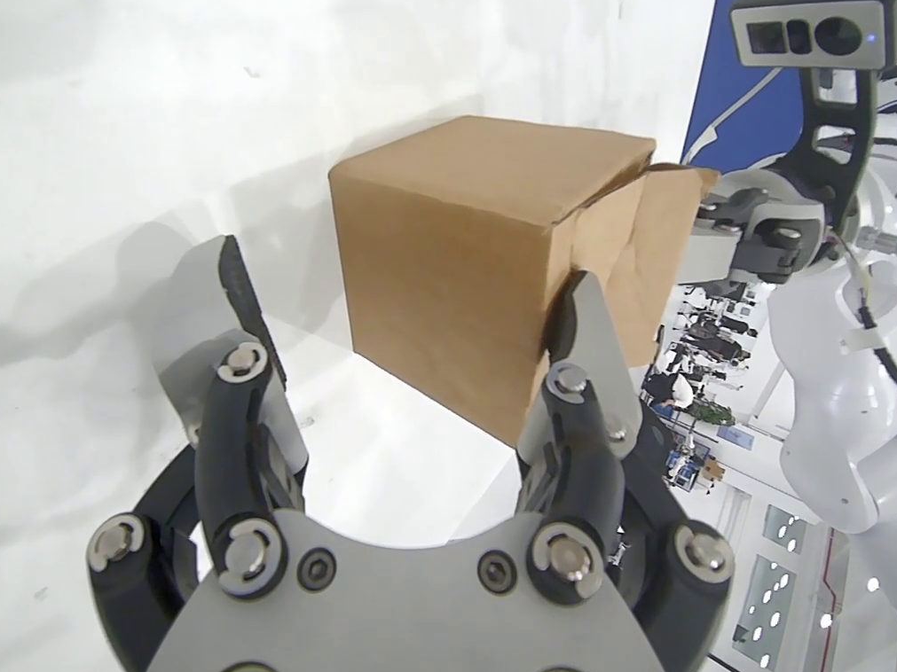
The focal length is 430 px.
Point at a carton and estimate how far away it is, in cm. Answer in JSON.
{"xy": [457, 277], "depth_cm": 12.3}
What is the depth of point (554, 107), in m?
0.250
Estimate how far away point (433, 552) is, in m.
0.062
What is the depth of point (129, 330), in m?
0.110
